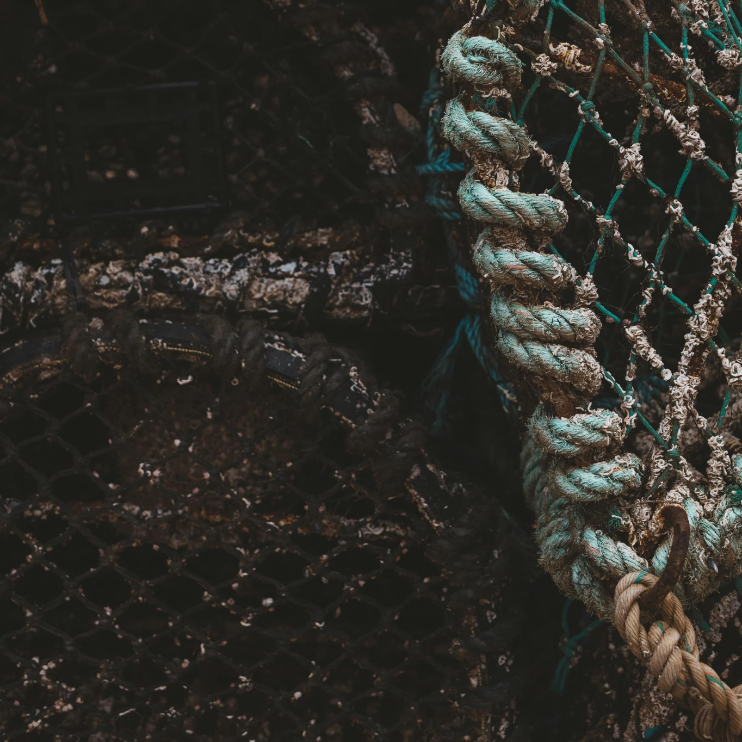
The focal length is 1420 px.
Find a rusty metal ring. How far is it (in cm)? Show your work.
Position in the image: (673, 559)
Opposite edges: (656, 610), (682, 506)
Size in the image = sqrt((682 - 656)^2 + (610 - 506)^2) = 107 px
Real size: about 6.0 cm
Depth = focal length * real size / size in the image = 1420 * 6.0 / 107 = 79.6 cm
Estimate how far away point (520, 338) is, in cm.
84.4
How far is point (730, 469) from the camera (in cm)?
85.9
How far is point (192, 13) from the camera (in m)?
1.114
